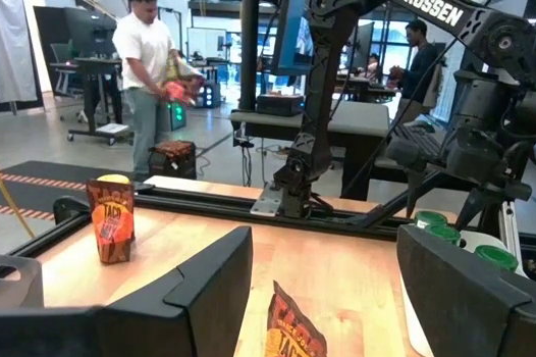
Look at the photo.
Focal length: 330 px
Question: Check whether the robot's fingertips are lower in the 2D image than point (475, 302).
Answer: No.

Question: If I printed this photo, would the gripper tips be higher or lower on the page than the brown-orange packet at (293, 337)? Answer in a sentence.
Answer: In the photo, the gripper tips appear higher than the brown-orange packet at (293, 337).

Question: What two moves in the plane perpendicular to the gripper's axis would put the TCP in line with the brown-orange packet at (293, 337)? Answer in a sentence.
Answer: Aligning the claw with the brown-orange packet at (293, 337) in the end effector's frame takes 8 mm left and 152 mm down.

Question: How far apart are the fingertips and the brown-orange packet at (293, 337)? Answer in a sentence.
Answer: The separation between the fingertips and the brown-orange packet at (293, 337) measures 191 mm.

